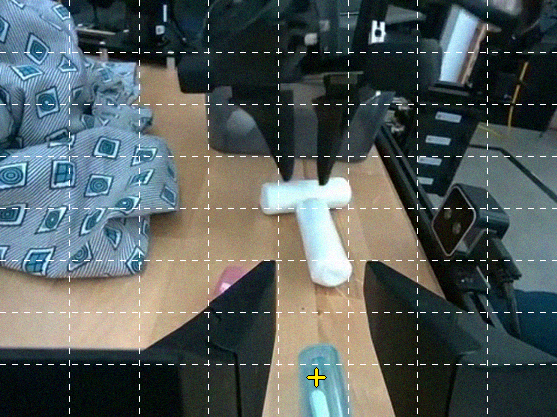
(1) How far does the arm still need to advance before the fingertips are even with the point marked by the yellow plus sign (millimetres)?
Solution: About 43 mm along the axis.
